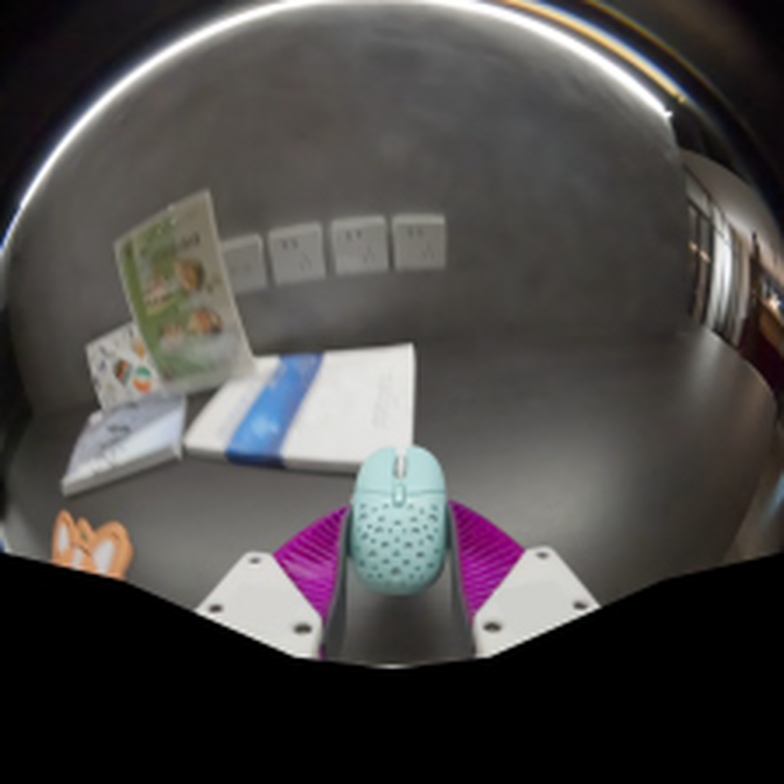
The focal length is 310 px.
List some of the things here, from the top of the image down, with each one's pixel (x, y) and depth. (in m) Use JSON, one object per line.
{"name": "white wall socket", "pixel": [421, 239], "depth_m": 0.466}
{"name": "white wall socket", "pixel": [358, 246], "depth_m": 0.459}
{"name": "white wall socket", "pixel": [299, 257], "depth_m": 0.451}
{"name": "white wall socket", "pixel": [243, 257], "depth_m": 0.429}
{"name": "green picture book", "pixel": [176, 288], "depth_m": 0.367}

